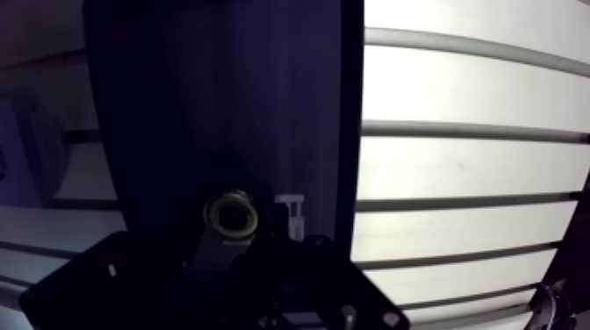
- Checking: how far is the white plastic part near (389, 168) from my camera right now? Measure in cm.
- 19.0 centimeters
